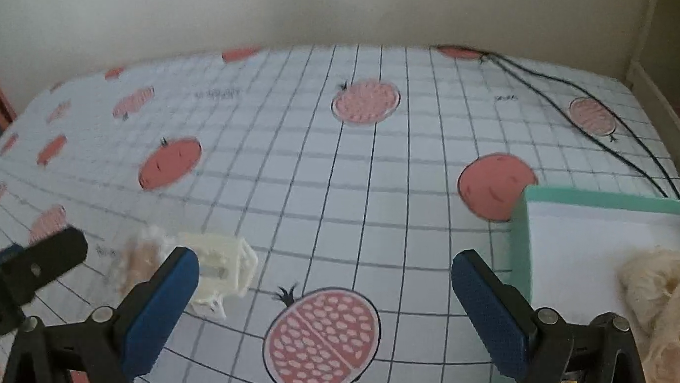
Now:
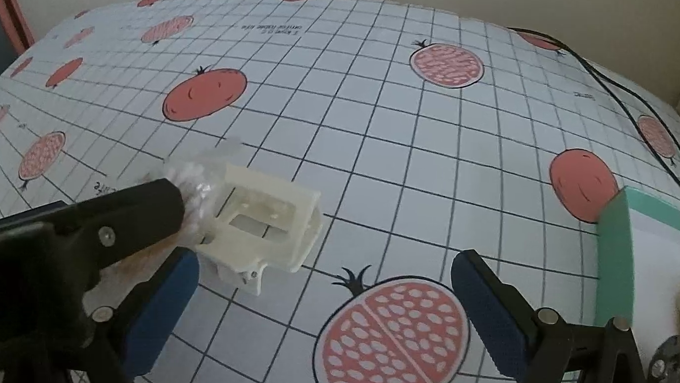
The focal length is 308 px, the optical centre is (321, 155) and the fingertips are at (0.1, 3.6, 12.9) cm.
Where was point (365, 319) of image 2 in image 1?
[297, 322]
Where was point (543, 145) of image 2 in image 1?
[452, 160]
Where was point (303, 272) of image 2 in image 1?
[250, 294]
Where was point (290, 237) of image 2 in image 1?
[231, 269]
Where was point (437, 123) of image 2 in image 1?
[352, 160]
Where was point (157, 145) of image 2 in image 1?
[138, 211]
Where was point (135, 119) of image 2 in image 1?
[119, 190]
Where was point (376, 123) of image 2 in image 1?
[301, 170]
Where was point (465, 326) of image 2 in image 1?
[375, 322]
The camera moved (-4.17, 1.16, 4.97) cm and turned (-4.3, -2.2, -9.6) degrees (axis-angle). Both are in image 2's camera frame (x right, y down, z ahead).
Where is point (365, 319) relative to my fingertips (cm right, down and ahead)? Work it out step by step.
In image 1: (297, 322)
Lens distortion: too large to triangulate
Depth ≈ 11.8 cm
Right of the camera ≈ 1.9 cm
Down from the camera ≈ 7.0 cm
From the fingertips = (right, down, depth) - fingertips = (1.9, 7.0, 11.8) - (0.1, 3.6, 12.9) = (1.8, 3.4, -1.1) cm
Between the fingers? no
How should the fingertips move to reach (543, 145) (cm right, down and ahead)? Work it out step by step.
In image 1: (452, 160)
Lens distortion: too large to triangulate
Depth ≈ 17.2 cm
Right of the camera ≈ 15.3 cm
Down from the camera ≈ -0.7 cm
From the fingertips = (right, down, depth) - fingertips = (15.3, -0.7, 17.2) - (0.1, 3.6, 12.9) = (15.2, -4.3, 4.3) cm
Between the fingers? no
